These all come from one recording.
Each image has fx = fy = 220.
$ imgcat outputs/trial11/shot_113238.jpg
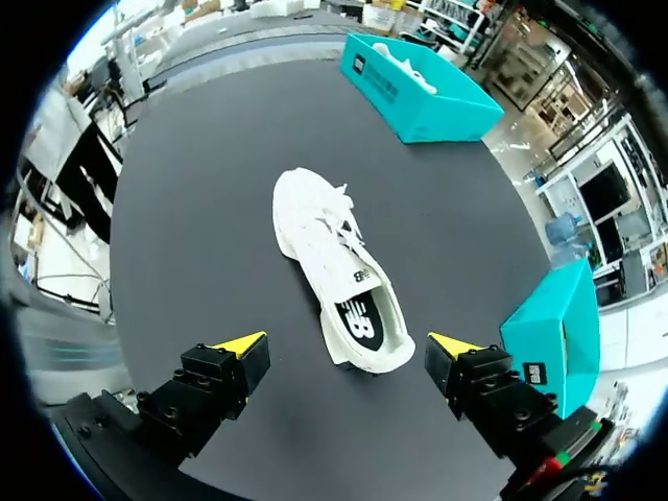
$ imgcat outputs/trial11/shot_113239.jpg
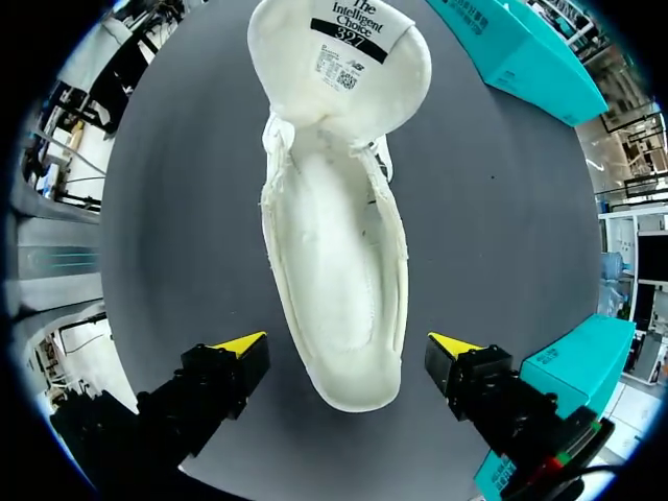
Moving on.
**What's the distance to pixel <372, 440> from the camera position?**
21.0 centimeters.

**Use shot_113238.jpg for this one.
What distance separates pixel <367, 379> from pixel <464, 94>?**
74.7 centimeters.

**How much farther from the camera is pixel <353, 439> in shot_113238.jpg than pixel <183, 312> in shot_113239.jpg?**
4.4 centimeters.

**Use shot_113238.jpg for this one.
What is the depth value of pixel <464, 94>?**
44.6 centimeters.

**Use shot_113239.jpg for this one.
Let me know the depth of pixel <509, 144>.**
21.3 centimeters.

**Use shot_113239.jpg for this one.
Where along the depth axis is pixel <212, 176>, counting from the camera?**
19.5 centimeters.

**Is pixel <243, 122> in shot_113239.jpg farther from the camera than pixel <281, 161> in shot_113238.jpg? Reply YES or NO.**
NO.

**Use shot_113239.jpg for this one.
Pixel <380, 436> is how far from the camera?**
21.1 centimeters.

